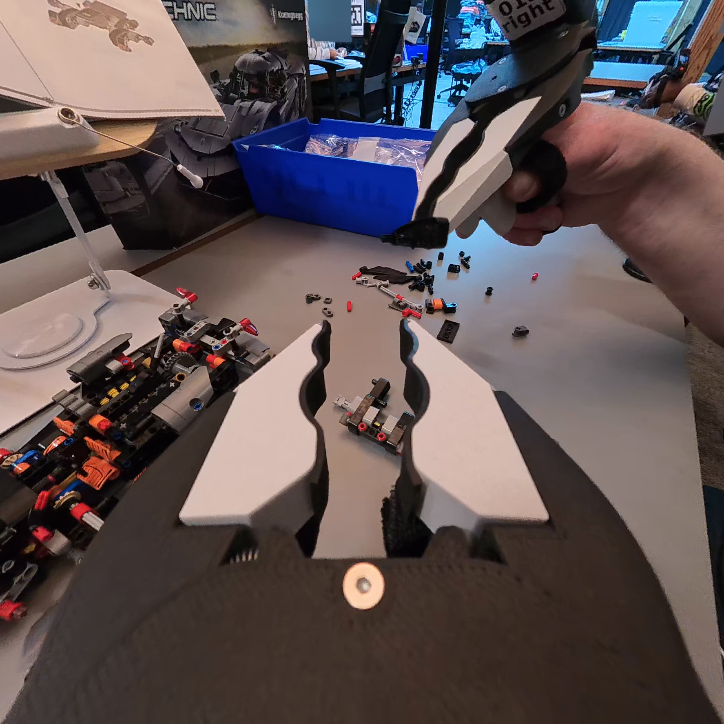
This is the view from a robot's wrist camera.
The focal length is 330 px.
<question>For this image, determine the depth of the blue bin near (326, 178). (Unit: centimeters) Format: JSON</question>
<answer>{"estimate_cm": 45.0}</answer>
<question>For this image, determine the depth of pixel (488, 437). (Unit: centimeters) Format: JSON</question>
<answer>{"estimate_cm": 7.9}</answer>
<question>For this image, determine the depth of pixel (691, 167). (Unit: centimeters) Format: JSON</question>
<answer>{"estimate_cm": 22.4}</answer>
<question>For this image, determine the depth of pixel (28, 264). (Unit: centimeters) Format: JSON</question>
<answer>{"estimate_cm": 43.1}</answer>
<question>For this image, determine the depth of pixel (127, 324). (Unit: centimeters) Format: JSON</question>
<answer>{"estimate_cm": 34.3}</answer>
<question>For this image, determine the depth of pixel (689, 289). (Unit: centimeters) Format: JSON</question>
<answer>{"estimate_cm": 27.4}</answer>
